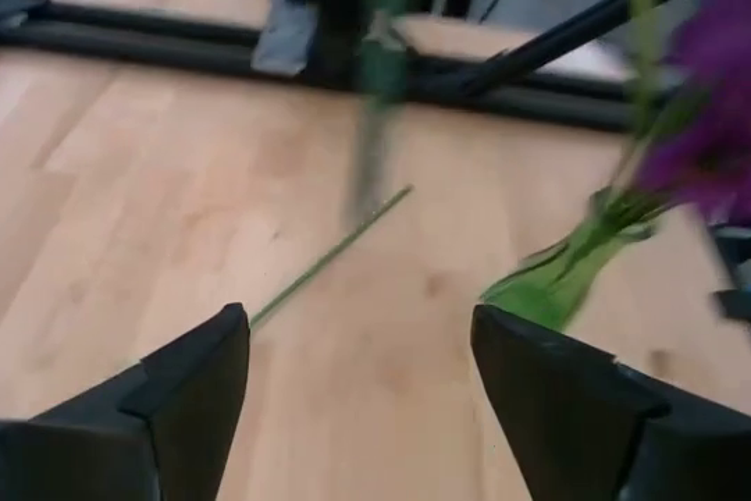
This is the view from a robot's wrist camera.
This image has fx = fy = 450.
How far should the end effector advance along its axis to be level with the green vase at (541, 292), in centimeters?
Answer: 18.3 cm
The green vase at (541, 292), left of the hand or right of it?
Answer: Right
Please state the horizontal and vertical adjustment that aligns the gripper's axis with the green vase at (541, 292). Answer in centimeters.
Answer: Right by 14.0 cm / down by 7.4 cm
